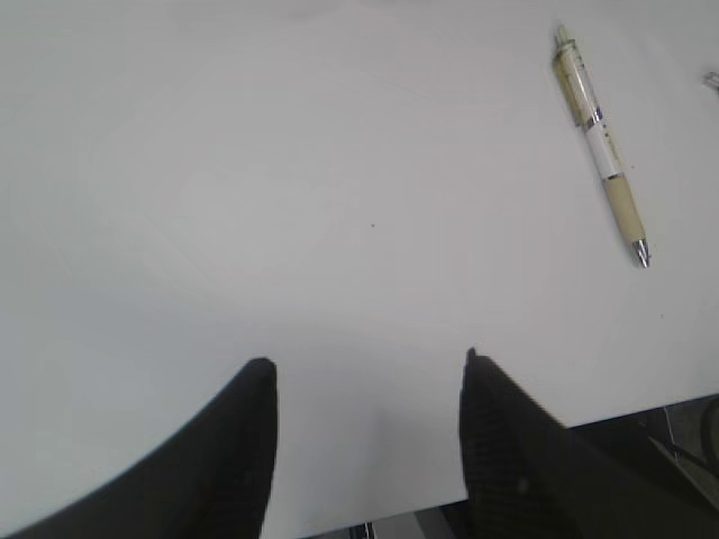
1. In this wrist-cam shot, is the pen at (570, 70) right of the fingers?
Yep
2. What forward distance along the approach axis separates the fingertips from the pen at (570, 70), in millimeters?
237
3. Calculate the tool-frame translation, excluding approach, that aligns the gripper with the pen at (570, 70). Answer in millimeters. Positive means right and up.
117, 55
